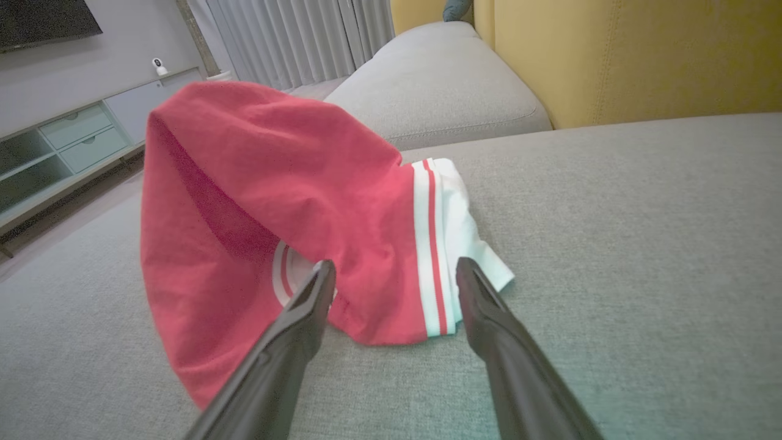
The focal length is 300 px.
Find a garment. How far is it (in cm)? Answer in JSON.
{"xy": [275, 202], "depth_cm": 16.5}
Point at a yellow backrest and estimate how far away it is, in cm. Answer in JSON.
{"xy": [642, 54], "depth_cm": 37.2}
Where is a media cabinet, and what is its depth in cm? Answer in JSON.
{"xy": [68, 152], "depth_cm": 166.4}
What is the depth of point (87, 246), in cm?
35.7
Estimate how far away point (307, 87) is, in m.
3.407
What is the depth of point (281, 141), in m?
0.173
